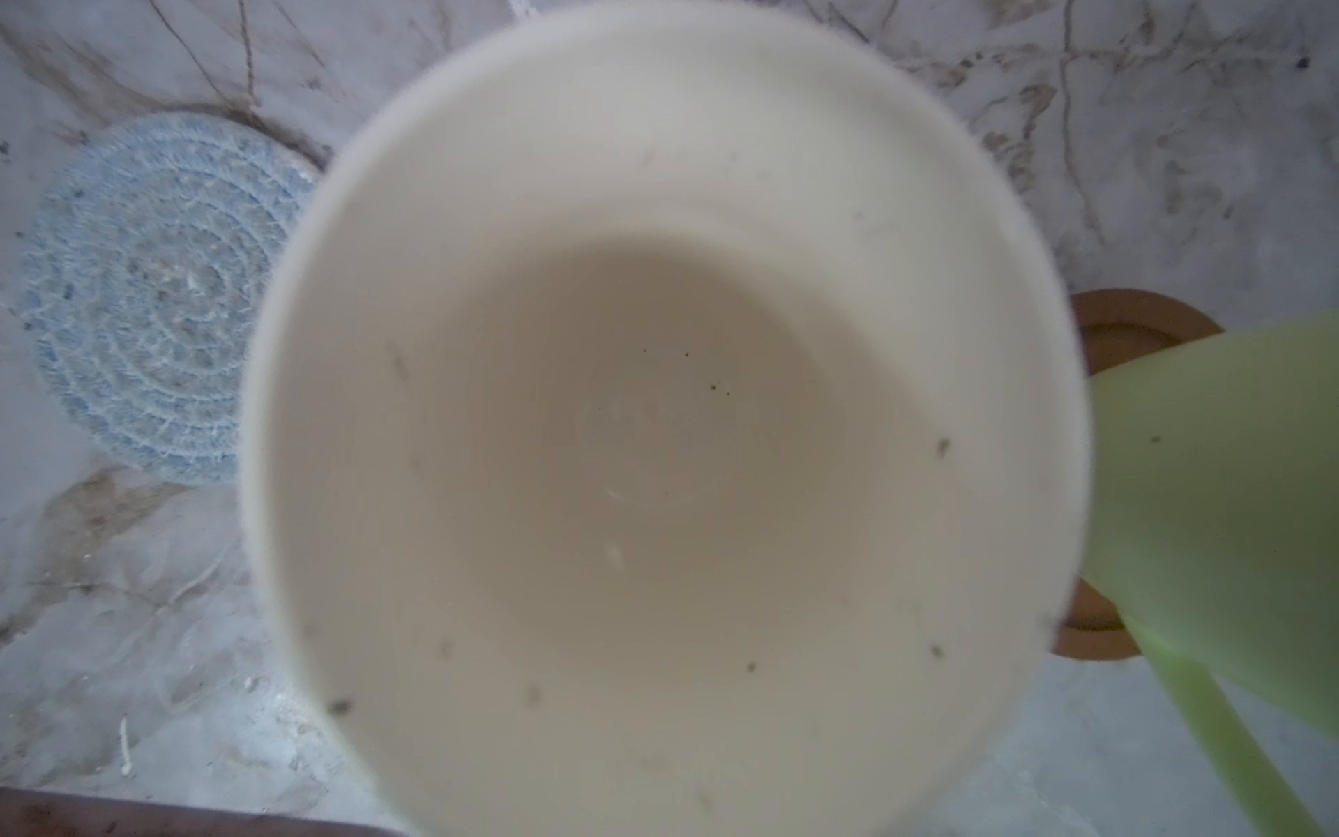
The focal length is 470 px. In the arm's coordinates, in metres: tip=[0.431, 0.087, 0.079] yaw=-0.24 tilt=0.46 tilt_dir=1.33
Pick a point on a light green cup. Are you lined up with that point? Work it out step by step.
Light green cup: pixel (1218, 508)
Going straight down, the gripper lands at: (655, 573)
Error right in the picture: about 0.108 m
Error up in the picture: about 0.034 m
Picture right, in the arm's axes = (cos(yaw), sin(yaw)) = (cos(-0.24), sin(-0.24)) = (0.971, -0.238)
Picture up, in the arm's axes = (-sin(yaw), cos(yaw)) = (0.238, 0.971)
Move = error right * picture right + error up * picture up = 0.108 * (0.971, -0.238) + 0.034 * (0.238, 0.971) = (0.113, 0.007) m
Target = tip + move = (0.431, 0.087) + (0.113, 0.007) = (0.544, 0.094) m
Distance to move = sqrt(0.113^2 + 0.007^2) = 0.113 m
Lined up (within 0.02 m)? 0.113 >= 0.02, so no
